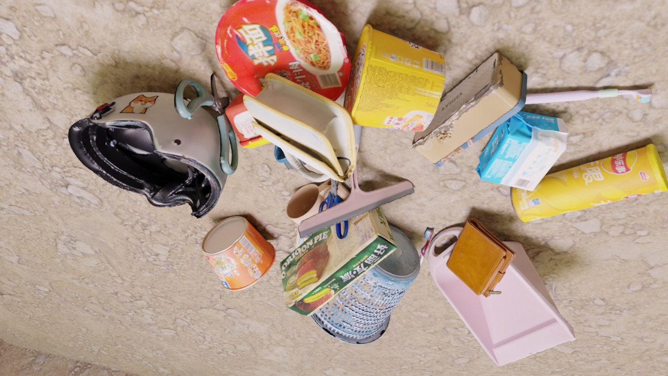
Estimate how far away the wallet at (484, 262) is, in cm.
90.3
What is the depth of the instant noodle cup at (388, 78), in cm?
65.0
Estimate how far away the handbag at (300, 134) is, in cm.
68.6
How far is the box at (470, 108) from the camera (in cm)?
67.7
